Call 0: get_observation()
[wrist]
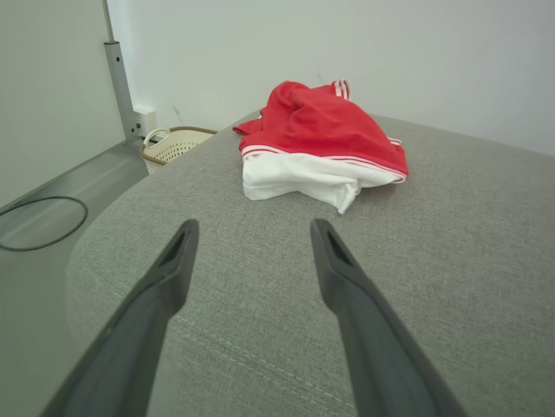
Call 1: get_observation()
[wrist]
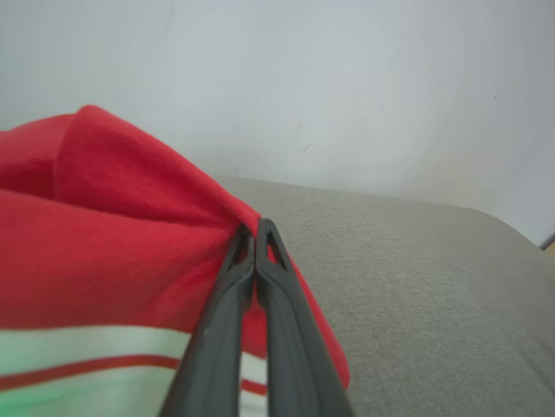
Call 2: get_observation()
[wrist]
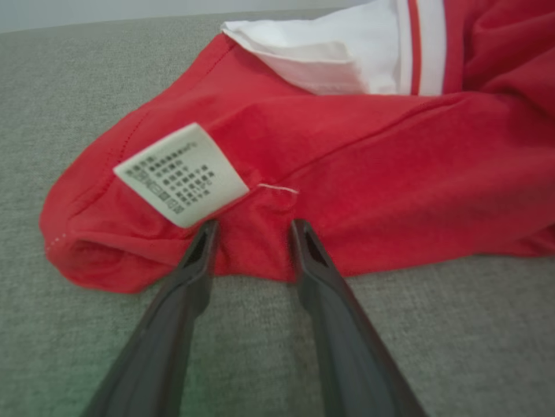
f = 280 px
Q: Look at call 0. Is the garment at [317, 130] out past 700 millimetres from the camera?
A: nope
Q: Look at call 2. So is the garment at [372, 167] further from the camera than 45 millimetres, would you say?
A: yep
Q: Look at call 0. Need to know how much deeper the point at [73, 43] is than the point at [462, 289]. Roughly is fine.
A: 430 millimetres
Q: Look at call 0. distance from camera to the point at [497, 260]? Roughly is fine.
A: 232 millimetres
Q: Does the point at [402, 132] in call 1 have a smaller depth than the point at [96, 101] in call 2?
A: nope
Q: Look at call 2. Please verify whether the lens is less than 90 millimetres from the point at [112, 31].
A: nope
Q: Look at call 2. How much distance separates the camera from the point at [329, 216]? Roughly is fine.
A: 107 millimetres
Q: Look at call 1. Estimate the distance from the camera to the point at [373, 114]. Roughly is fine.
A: 532 millimetres
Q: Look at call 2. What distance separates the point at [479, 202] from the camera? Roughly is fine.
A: 104 millimetres
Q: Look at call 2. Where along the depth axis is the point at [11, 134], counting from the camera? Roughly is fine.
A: 127 millimetres
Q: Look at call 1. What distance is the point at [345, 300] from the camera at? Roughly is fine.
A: 217 millimetres
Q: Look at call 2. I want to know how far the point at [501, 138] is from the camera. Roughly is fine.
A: 110 millimetres
